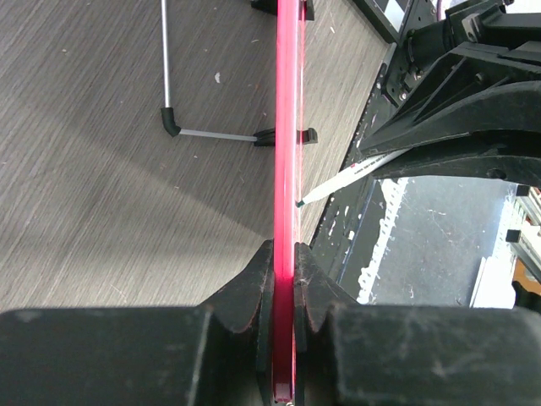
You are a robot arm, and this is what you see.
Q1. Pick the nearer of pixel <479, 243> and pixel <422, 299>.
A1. pixel <422, 299>

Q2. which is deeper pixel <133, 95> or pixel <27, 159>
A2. pixel <133, 95>

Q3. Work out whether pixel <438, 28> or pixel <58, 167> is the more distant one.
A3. pixel <438, 28>

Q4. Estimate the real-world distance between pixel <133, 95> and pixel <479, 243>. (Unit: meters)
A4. 0.670

